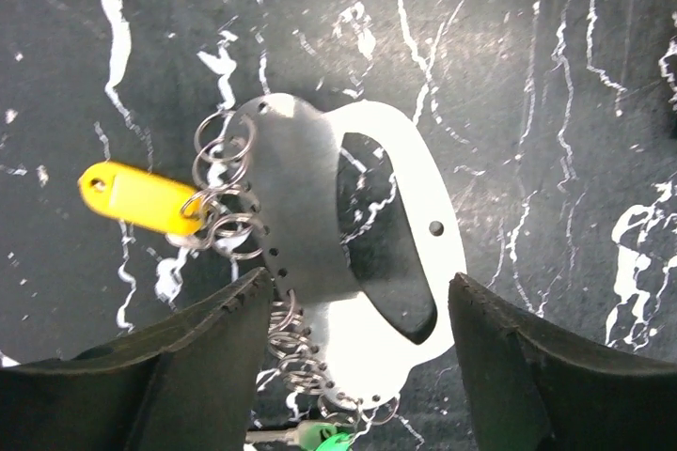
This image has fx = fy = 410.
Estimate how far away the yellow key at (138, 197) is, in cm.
15.8
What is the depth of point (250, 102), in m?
0.16
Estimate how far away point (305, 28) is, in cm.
15.4
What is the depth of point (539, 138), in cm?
17.6
